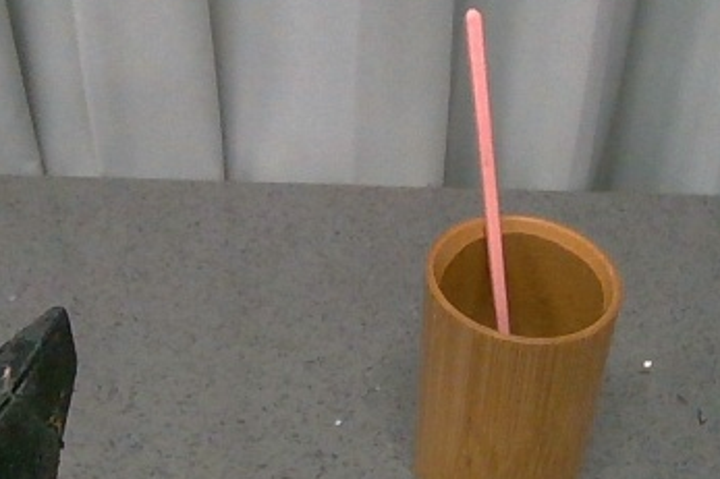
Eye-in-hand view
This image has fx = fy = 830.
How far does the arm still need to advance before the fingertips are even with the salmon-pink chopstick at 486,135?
~24.9 centimetres
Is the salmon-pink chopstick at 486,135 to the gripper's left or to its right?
right
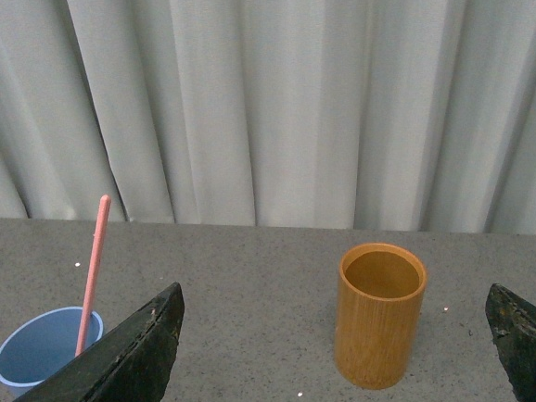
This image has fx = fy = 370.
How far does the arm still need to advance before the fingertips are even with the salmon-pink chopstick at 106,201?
~16.8 centimetres
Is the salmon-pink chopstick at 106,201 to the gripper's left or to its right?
left
